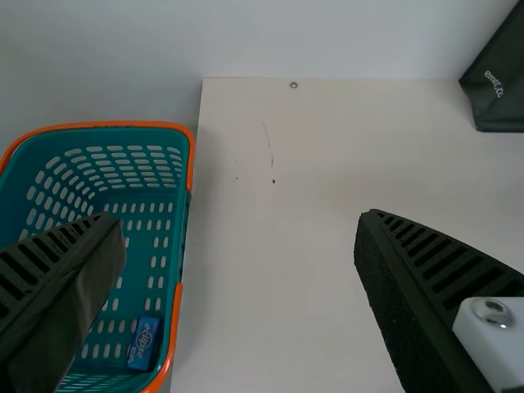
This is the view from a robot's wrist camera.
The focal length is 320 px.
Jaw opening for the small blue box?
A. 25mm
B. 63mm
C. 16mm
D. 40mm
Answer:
D. 40mm
